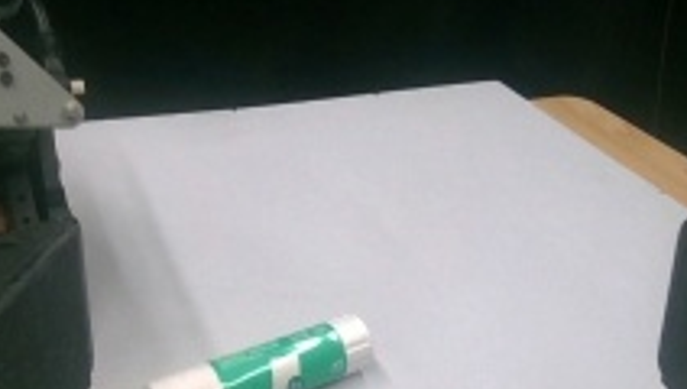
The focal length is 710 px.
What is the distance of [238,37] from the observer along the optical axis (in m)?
1.181

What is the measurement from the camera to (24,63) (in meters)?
0.242

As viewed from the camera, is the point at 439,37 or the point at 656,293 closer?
the point at 656,293

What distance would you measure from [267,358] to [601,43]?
1.252 metres

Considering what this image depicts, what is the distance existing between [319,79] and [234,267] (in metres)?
0.946

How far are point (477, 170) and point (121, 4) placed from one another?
2.524 feet

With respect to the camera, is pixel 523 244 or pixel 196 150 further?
pixel 196 150

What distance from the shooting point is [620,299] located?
1.252 feet

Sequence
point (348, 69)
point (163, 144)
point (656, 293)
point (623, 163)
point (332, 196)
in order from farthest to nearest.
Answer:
point (348, 69) > point (623, 163) > point (163, 144) > point (332, 196) > point (656, 293)

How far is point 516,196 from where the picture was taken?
465 millimetres

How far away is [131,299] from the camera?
1.120ft

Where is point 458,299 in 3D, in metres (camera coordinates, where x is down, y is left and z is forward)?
(0.055, -0.059, 0.368)

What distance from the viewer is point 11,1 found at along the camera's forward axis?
265 mm

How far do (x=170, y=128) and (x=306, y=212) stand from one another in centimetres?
14.2

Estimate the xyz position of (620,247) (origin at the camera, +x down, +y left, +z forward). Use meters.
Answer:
(0.032, -0.163, 0.424)

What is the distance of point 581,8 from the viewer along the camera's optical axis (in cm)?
139.0

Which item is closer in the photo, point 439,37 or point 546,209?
point 546,209

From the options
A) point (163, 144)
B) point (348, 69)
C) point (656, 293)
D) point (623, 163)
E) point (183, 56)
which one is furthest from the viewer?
point (348, 69)

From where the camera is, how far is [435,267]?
390 millimetres

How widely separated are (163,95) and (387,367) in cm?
94.6

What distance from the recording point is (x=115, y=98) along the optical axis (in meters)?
1.139

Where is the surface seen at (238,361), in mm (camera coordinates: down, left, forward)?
(67, 43, 280)

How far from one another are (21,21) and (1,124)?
2.09 inches
